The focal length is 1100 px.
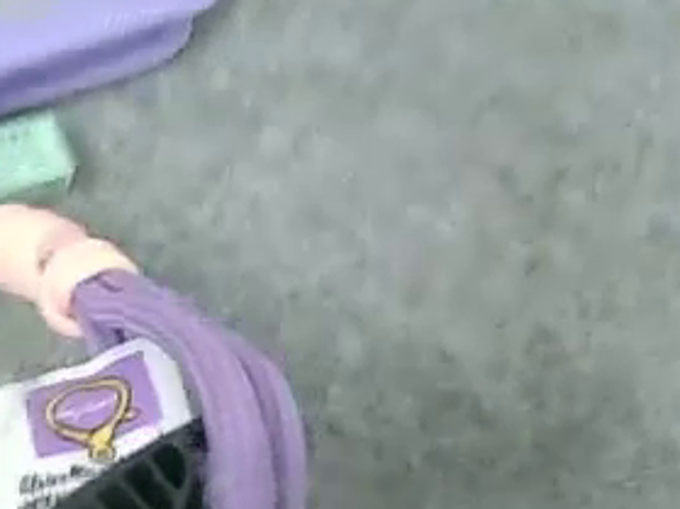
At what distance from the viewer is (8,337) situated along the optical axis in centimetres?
24.5

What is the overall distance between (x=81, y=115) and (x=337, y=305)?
0.079m

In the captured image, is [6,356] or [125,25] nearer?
[6,356]

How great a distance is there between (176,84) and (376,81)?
0.057 meters

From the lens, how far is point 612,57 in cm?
33.8

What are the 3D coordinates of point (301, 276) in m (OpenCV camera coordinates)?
(-0.010, 0.006, 0.275)

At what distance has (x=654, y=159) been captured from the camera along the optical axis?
33.0 cm

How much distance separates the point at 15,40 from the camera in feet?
0.881

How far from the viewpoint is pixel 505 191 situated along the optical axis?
12.07 inches

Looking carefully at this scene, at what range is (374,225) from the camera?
28.8 centimetres

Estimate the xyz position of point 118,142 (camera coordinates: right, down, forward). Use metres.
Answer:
(-0.054, -0.028, 0.270)

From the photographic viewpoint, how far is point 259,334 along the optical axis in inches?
10.48

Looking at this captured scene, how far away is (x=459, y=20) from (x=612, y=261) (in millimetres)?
83

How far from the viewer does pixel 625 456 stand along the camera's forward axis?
0.291m

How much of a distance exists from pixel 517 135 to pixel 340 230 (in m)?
0.066

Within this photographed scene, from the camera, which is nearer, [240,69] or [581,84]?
[240,69]

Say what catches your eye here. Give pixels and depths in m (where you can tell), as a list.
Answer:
- paper-like tag (88, 420)
- green block (13, 161): 0.239 m

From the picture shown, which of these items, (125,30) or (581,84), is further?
(581,84)
